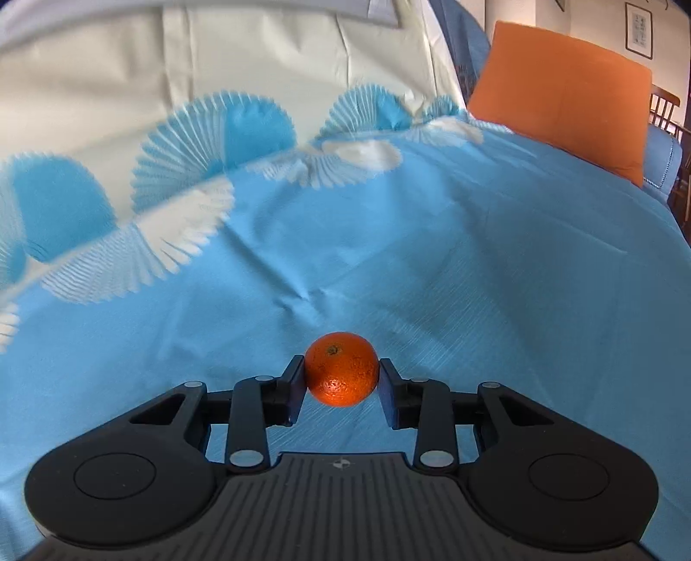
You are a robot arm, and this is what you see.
Question: Can you estimate how far point (354,336) is from point (271,152) in centimeters? Round it. Just the number.
Answer: 40

Question: Between point (271,152) and point (224,399), which is at greater depth?
Answer: point (271,152)

Question: Nearer to camera: point (355,359), or point (444,63)?
Answer: point (355,359)

Question: What depth would a depth sensor at the camera report for point (264,257) in centimeters? Round it. Just the number.
Answer: 27

Question: ok so point (355,262) and point (354,336), which one is further away from the camera in this shot
Answer: point (355,262)

Question: Between point (264,257) and point (355,359), what's the distance in centimeters? Round it. Just the number.
Answer: 17

